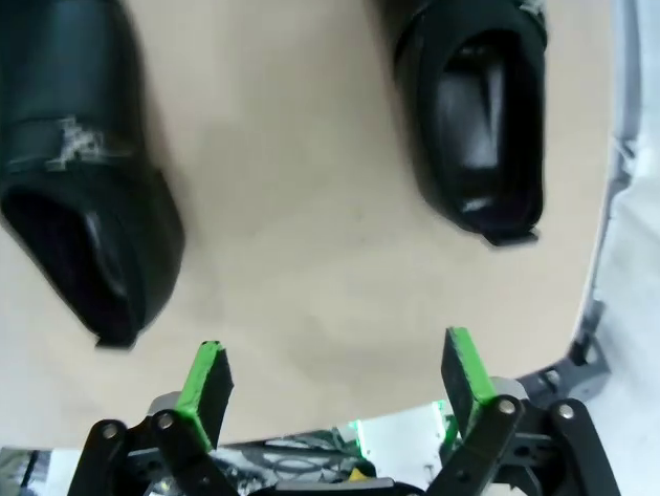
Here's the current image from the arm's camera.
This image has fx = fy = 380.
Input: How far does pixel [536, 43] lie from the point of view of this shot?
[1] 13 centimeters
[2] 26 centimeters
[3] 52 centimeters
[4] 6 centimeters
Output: 1
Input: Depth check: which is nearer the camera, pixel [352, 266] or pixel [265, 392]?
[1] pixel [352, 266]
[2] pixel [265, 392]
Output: 1
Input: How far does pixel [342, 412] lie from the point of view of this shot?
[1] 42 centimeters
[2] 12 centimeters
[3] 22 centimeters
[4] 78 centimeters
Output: 1
